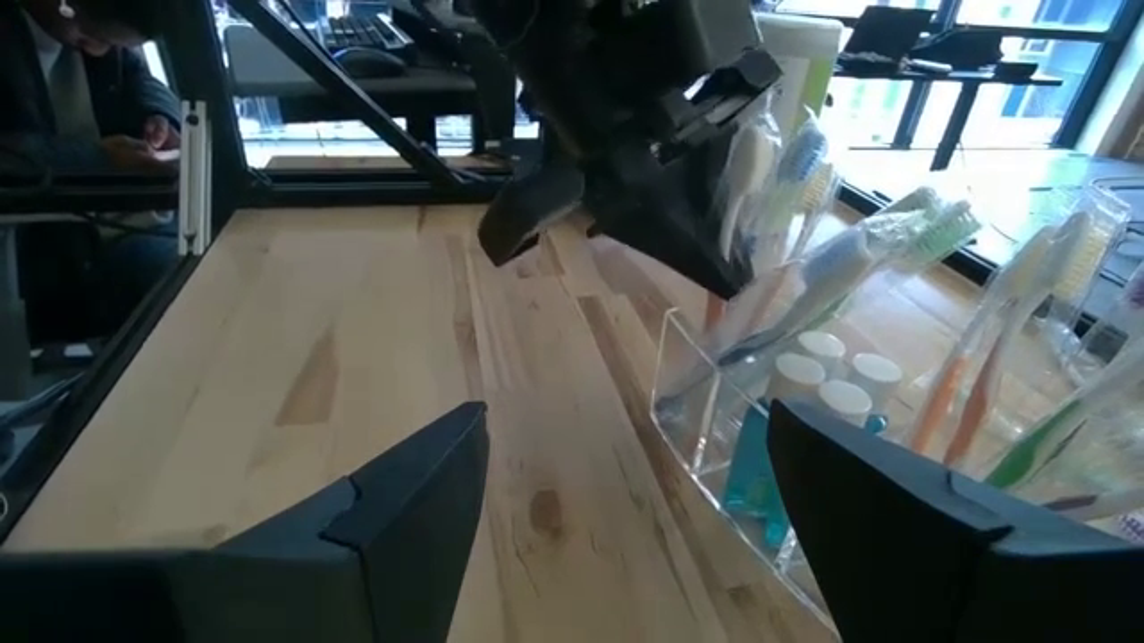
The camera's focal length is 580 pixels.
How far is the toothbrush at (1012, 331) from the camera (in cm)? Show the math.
True size ≈ 8.7 cm
Opposite edges: (961, 413), (1086, 215)
Size in pixels = √((1086 − 961)² + (413 − 215)²) = 234 px
Depth = focal length × true size ÷ size in pixels = 580 × 8.7 ÷ 234 = 21.6 cm
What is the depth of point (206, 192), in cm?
53.4
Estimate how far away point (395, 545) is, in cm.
6.5
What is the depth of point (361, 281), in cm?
49.1
